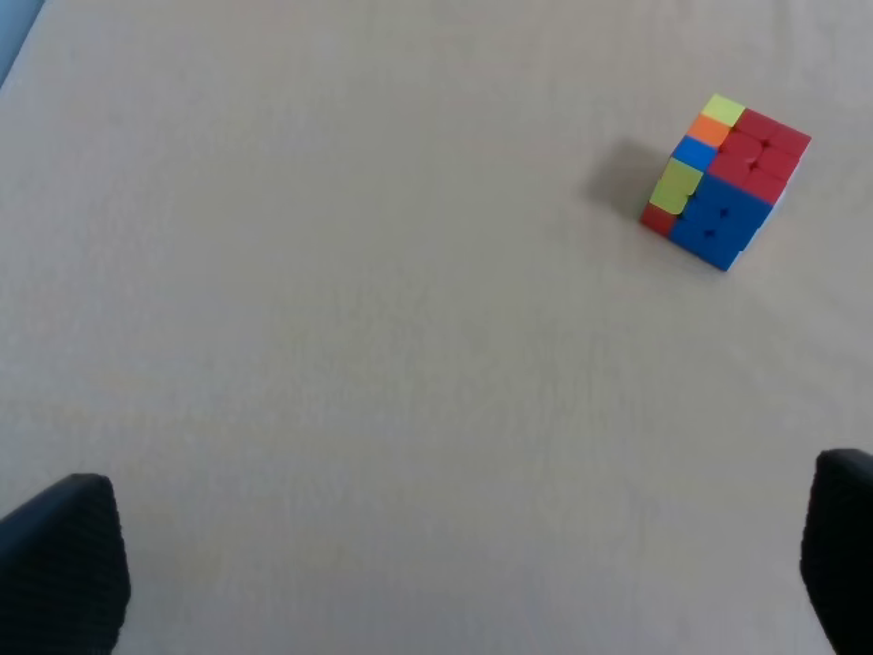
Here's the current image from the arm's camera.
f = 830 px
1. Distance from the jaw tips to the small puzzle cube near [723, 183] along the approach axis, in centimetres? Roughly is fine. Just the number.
29
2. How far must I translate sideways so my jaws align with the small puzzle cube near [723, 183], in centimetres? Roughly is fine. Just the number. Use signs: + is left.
-13
